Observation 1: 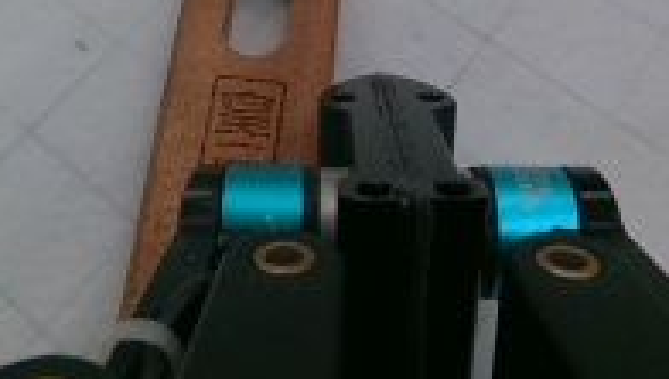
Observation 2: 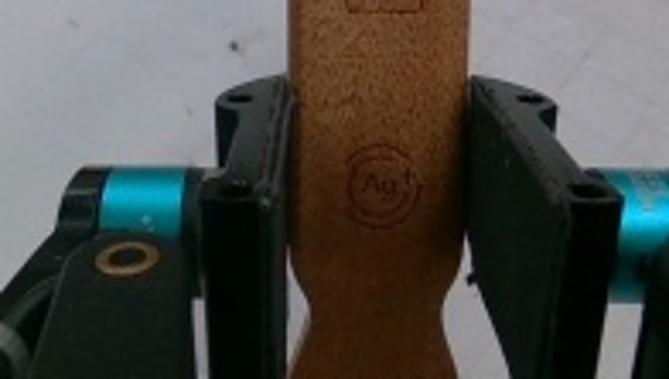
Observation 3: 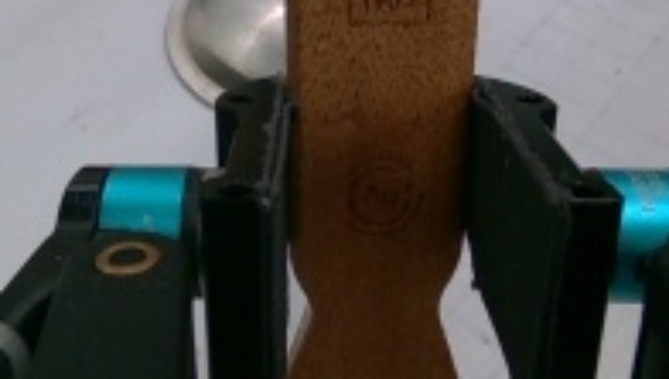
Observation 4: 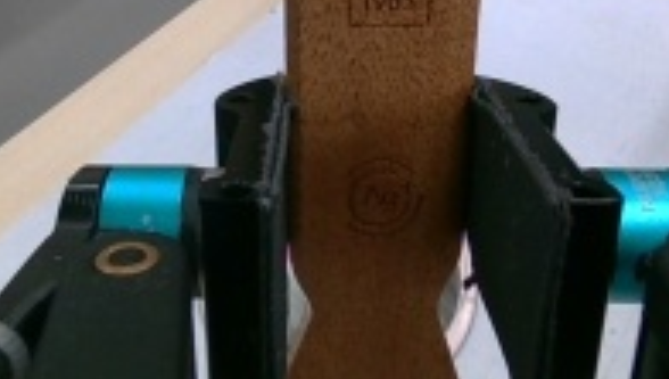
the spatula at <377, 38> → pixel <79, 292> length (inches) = 1.8
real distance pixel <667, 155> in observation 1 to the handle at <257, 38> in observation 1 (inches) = 2.7
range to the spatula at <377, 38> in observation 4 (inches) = 3.6
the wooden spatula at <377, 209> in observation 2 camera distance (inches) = 3.7
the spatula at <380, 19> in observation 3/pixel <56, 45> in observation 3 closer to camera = spatula at <380, 19> in observation 3
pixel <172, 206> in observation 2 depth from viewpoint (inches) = 3.2
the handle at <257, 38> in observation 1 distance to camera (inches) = 4.8
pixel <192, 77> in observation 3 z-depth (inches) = 13.3
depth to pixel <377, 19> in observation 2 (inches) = 3.5
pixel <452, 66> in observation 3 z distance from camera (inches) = 3.5
